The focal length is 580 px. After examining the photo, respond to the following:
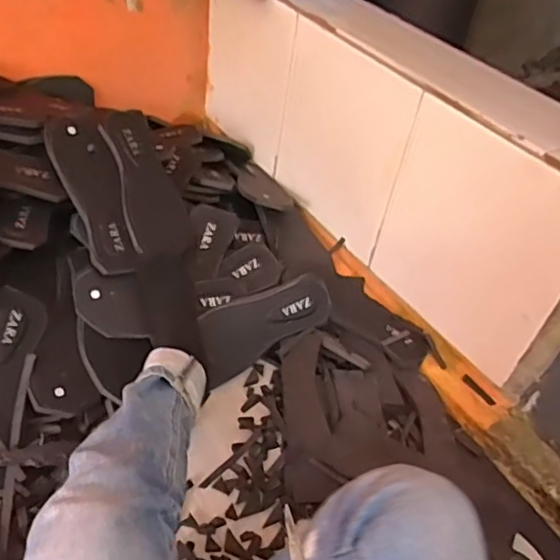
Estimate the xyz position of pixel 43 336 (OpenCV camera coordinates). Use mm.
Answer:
(-309, 74, 733)

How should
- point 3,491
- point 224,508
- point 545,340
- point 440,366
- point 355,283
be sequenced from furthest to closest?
1. point 355,283
2. point 440,366
3. point 545,340
4. point 224,508
5. point 3,491

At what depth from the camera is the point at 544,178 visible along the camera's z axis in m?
0.701

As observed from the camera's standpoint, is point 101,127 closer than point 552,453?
No

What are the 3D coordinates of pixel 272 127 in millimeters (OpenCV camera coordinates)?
(-17, -281, 1147)

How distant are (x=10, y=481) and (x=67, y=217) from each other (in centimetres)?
39.0

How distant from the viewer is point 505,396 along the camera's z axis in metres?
0.830

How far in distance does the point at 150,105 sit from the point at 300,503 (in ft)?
2.912

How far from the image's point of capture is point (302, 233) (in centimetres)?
104.8

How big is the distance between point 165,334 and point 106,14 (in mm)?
673

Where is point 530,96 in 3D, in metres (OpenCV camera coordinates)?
(0.312, -0.224, 0.796)

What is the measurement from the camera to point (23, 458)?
0.636 m

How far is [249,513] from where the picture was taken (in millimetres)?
687

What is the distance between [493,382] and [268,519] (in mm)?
380

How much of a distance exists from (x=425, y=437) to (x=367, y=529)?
393 mm

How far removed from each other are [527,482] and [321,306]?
14.63 inches

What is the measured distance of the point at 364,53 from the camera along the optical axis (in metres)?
0.897

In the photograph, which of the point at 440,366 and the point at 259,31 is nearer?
the point at 440,366

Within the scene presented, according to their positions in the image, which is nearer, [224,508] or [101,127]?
[224,508]

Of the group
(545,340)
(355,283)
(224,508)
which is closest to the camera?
(224,508)

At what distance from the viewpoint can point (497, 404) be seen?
83.9 cm

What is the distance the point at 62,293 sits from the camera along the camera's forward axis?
2.620 feet

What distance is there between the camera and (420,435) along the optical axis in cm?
79.6
